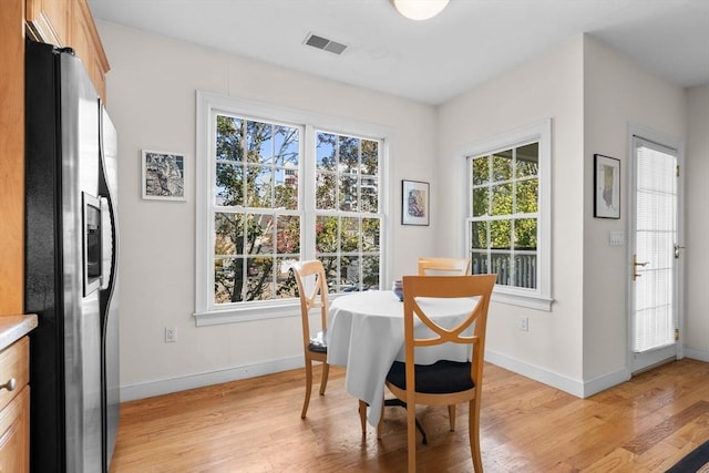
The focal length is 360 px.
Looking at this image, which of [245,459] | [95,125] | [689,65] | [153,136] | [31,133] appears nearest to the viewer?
[31,133]

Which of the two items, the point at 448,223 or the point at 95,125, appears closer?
the point at 95,125

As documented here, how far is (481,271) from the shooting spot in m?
3.80

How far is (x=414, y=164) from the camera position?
13.2 ft

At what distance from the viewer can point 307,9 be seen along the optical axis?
243 cm

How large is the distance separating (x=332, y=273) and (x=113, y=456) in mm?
2145

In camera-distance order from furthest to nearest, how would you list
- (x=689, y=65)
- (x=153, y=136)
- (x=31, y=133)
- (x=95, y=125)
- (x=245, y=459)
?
(x=689, y=65) > (x=153, y=136) > (x=245, y=459) > (x=95, y=125) > (x=31, y=133)

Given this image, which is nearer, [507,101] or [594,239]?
[594,239]

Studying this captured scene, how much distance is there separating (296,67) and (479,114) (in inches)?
72.8

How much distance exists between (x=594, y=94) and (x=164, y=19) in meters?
3.23

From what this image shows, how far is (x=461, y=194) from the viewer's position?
3893 millimetres

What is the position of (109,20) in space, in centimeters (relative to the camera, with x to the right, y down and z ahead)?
(-173, -152, 255)

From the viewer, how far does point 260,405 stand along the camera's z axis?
2.54 metres

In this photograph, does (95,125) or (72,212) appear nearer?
(72,212)

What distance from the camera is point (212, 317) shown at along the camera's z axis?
2.93 metres

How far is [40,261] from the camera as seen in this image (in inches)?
47.4

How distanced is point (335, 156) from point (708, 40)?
3126 mm

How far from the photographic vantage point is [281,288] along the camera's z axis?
3336 mm

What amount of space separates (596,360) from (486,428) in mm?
1233

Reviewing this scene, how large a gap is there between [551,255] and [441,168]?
1.62 m

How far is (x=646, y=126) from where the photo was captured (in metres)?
3.23

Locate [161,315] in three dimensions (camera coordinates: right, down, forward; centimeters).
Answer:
(-147, 60, 275)

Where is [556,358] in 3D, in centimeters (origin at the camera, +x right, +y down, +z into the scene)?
(162, 98, 290)
